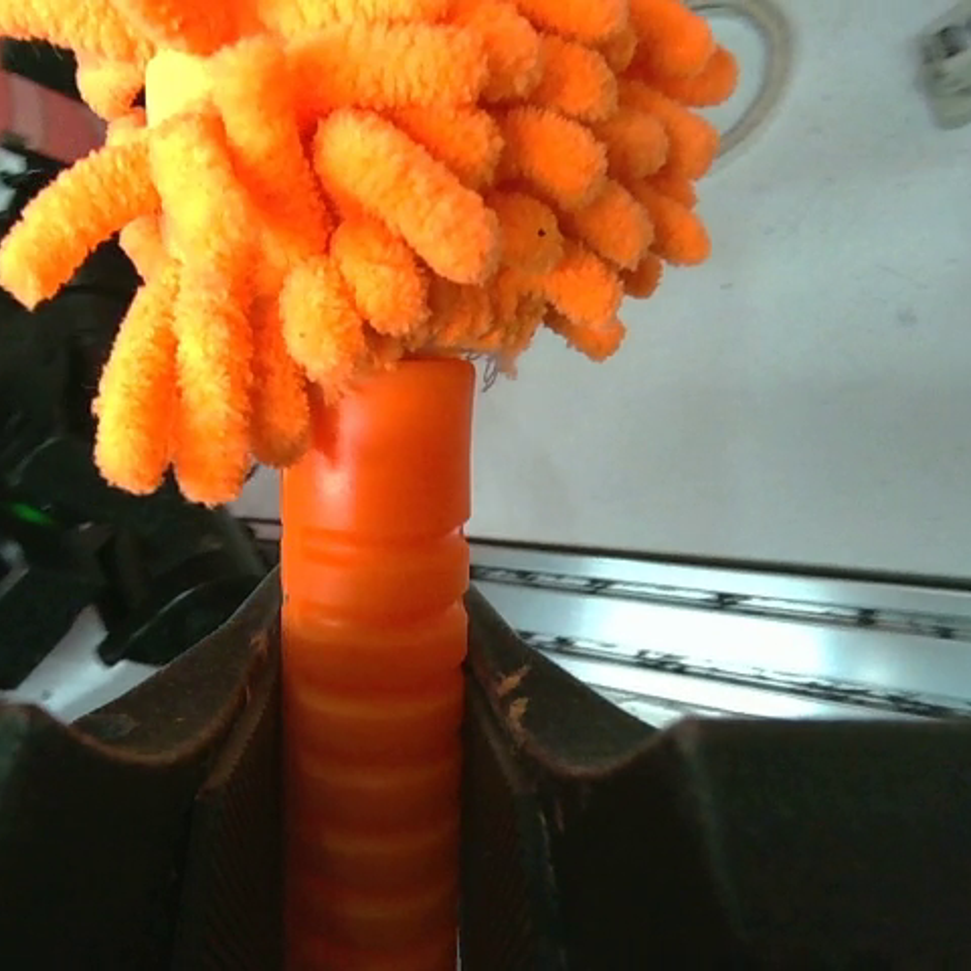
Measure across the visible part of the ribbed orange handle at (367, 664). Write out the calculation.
True span ≈ 2.2 cm
Edges: (285, 662), (461, 668)
Apparent span = √((461 - 285)² + (668 - 662)²) = 176 px
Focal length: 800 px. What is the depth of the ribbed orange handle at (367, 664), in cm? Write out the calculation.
Depth = focal length · true span / apparent span = 800 · 2.2 / 176 = 10.0 cm
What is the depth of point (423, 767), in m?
0.10
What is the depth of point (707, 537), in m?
0.35
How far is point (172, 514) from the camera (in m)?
0.35
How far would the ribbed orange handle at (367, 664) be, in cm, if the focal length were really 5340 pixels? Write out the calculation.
Depth = focal length · true span / apparent span = 5340 · 2.2 / 176 = 66.8 cm
